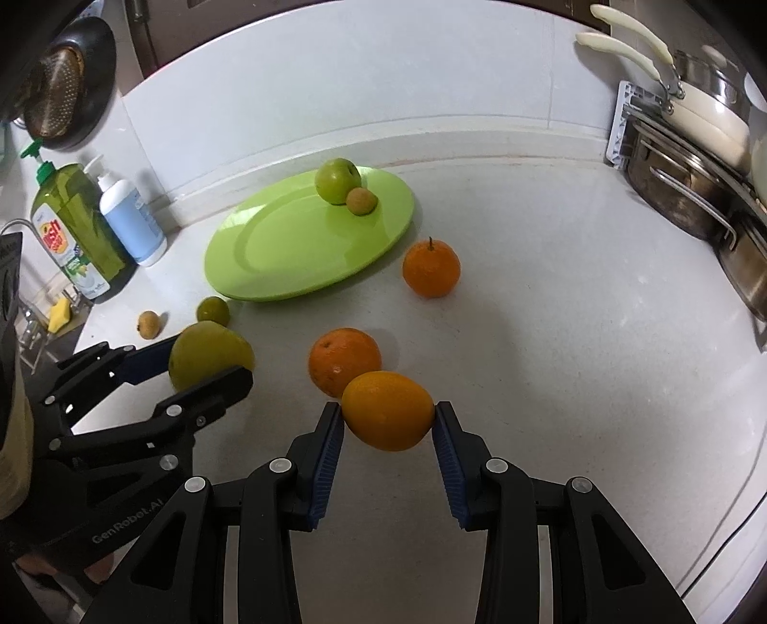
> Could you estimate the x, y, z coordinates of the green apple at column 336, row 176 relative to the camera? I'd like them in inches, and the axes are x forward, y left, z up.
(10.5, 2.0, 6.1)
